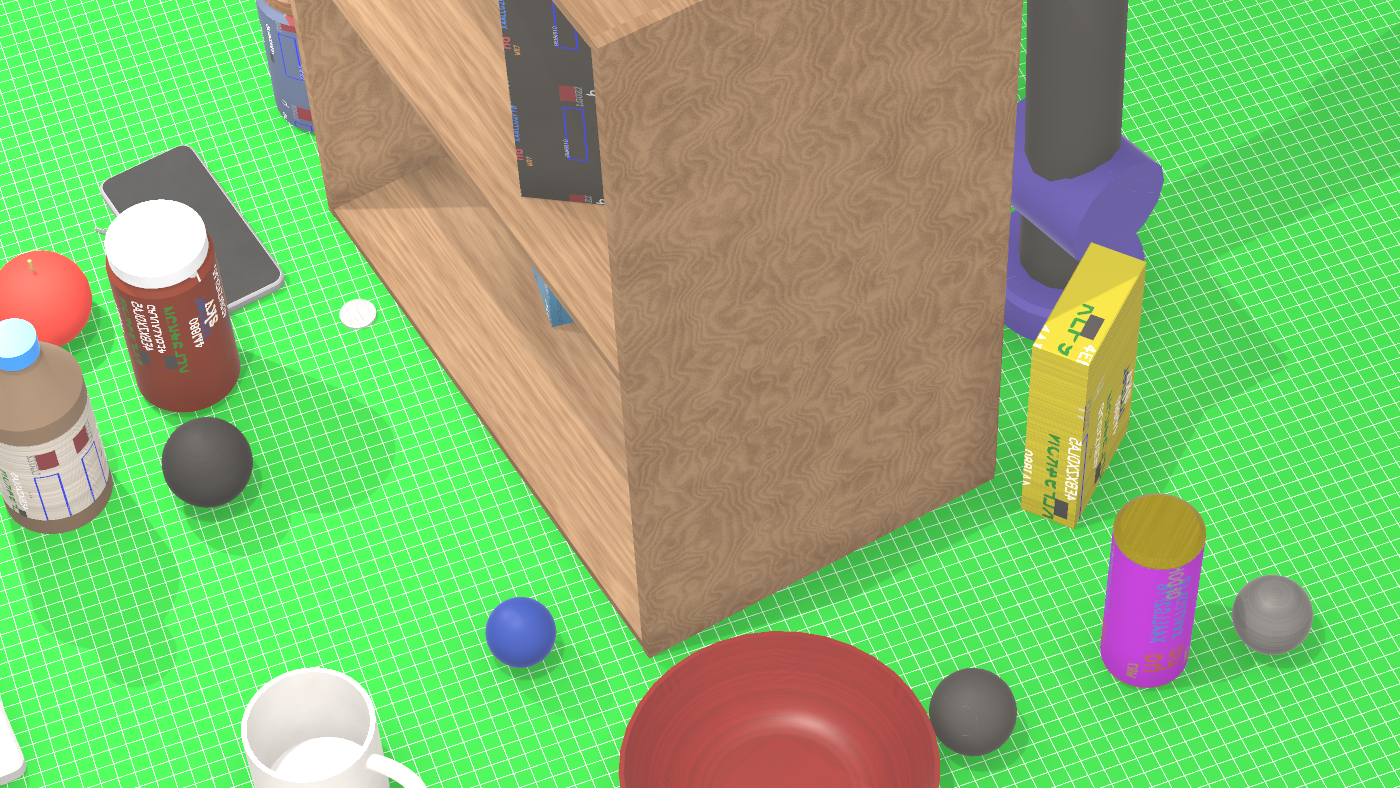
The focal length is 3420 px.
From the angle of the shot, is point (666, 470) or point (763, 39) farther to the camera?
point (666, 470)

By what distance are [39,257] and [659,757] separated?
0.540 m

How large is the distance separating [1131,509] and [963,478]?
0.182 metres

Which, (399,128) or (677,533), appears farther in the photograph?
(399,128)

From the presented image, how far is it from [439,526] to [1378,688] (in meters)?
0.583

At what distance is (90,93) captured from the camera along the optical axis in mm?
2372

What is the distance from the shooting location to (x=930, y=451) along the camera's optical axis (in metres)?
2.081

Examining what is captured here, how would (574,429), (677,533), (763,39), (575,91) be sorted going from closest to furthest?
(763,39) < (575,91) < (677,533) < (574,429)

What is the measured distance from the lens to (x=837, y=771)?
6.615 feet

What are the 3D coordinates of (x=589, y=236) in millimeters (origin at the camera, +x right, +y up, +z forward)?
(-62, 88, 1921)

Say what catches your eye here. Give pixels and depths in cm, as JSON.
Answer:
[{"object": "ball", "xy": [1272, 614], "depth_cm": 202.5}]

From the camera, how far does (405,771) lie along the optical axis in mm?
1955

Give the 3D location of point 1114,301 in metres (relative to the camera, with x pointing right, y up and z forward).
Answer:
(0.244, 0.055, 2.017)

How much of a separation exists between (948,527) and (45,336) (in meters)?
0.592

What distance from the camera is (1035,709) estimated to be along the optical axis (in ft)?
6.701

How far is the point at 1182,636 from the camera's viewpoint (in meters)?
2.011

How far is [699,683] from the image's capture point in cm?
203.1

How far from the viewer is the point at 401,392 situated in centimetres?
220.4
